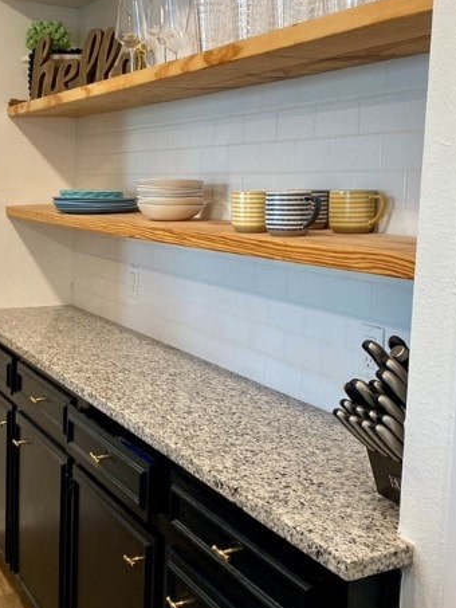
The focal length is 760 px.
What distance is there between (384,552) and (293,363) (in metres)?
0.91

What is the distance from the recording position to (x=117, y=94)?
2.46 metres

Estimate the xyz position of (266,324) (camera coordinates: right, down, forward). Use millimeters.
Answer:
(109, 57, 2194)

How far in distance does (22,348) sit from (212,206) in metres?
0.83

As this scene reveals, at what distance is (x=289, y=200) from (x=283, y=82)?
568 millimetres

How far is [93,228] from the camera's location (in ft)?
8.24

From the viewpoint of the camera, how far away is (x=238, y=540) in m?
1.44

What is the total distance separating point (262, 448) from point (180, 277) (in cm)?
109

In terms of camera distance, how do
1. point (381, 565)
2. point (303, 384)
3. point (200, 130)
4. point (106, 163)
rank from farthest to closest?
point (106, 163)
point (200, 130)
point (303, 384)
point (381, 565)

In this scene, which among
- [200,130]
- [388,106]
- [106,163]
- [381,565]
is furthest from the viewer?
[106,163]

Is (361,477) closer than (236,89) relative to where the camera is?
Yes

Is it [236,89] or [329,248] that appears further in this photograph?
[236,89]

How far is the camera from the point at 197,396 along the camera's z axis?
2061 millimetres

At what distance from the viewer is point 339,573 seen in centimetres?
118

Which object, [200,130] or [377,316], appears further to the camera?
[200,130]

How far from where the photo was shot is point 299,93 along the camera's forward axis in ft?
6.60

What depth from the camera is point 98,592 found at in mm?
2073

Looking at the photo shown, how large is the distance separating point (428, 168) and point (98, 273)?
7.48 feet

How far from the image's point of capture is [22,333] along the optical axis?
2823 millimetres

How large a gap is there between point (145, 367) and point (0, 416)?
2.78 ft

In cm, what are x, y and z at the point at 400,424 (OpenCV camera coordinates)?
(29, 20, 131)

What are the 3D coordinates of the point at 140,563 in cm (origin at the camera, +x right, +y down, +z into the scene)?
(-21, 61, 181)

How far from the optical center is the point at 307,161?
1992 mm
